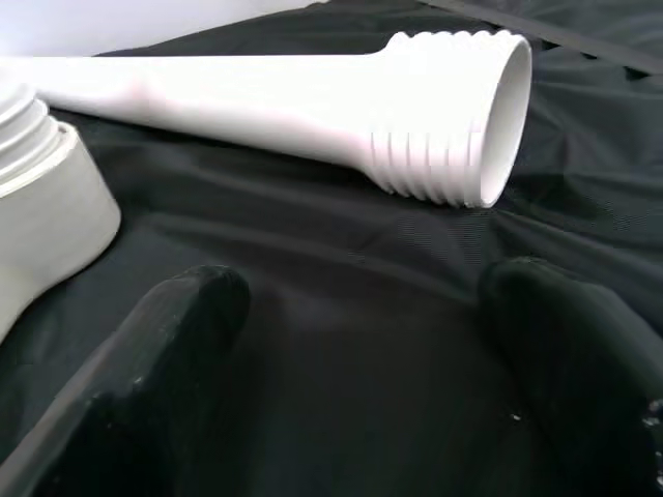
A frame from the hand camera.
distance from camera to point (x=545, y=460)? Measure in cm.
7.4 centimetres
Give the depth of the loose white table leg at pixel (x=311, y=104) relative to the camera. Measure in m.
0.135 metres
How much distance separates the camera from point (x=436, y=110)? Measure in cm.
10.8 centimetres
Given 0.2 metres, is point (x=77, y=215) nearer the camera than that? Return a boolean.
True
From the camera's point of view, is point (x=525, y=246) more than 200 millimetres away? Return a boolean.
False
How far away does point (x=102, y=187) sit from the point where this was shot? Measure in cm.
14.5 centimetres
